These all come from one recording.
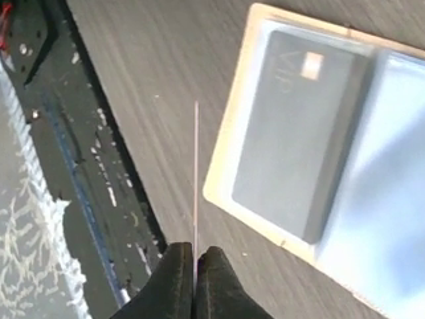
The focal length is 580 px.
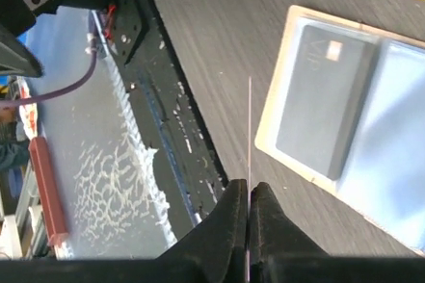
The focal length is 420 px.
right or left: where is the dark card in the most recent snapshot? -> right
